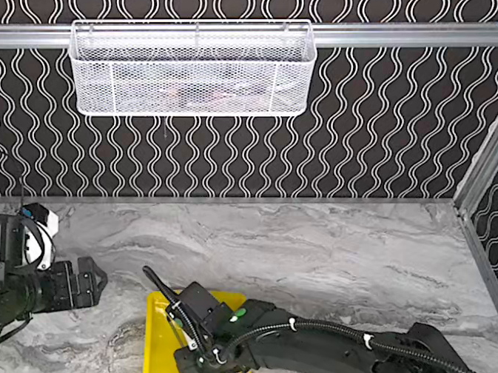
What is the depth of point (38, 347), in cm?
100.2
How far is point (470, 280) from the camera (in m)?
1.105
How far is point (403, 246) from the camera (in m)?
1.158
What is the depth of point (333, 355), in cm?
57.6
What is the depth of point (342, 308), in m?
1.059
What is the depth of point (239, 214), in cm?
120.6
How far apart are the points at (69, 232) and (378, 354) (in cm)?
77.6
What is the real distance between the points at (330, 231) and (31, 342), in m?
0.653
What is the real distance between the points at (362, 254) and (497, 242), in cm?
28.9
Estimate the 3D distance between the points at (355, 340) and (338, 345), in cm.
2.0
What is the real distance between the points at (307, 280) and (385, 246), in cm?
19.5
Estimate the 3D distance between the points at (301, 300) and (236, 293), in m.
0.127
